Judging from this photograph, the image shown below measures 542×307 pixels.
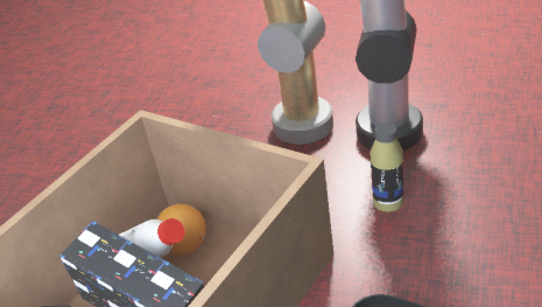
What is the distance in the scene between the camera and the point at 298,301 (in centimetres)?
90.9

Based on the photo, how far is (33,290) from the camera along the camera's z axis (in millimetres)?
902

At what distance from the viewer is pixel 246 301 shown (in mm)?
787

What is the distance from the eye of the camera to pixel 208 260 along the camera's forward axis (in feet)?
3.260

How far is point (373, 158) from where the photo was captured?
983 millimetres

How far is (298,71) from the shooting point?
112.3 cm

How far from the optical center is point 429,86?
1273 millimetres
